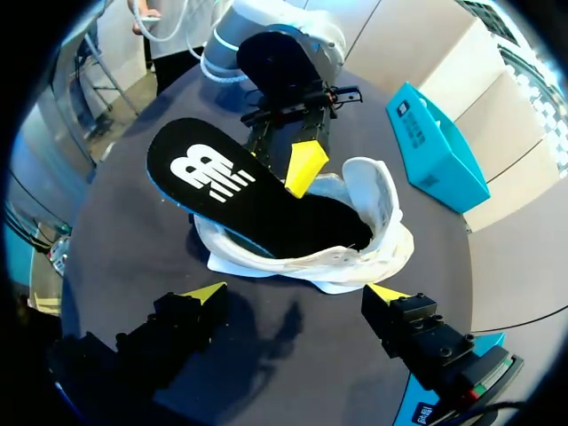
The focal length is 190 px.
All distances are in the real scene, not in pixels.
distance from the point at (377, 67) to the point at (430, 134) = 145.1 cm.
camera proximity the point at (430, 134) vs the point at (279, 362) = The point at (279, 362).
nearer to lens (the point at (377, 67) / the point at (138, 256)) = The point at (138, 256).
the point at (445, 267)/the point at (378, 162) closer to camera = The point at (378, 162).
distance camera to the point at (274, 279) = 22.4 cm.
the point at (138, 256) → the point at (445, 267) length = 58.9 cm.
